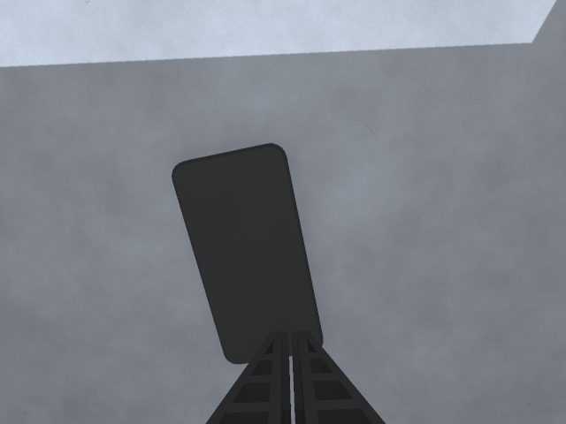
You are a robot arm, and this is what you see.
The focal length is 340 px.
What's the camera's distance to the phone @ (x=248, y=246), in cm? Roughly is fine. 21
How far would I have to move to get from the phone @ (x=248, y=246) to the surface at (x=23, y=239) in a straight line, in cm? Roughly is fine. 15
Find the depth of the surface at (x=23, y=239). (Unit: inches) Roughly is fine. 9
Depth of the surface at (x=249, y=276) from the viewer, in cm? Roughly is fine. 22
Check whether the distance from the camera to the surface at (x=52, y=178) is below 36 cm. yep
